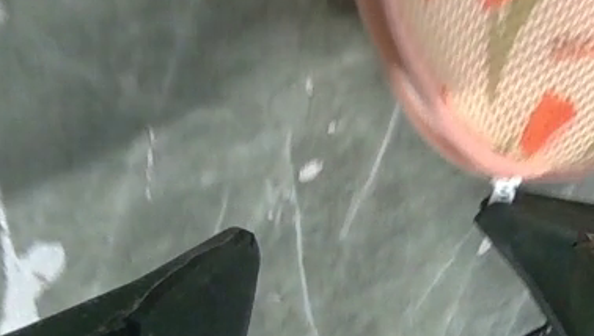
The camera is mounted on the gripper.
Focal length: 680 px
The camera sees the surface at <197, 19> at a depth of 7.1 in.
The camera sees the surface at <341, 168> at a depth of 8.9 in.
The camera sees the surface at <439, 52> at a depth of 6.8 in.
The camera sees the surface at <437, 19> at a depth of 6.6 in.
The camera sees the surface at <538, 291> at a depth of 8.6 in.
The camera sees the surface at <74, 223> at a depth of 7.3 in.
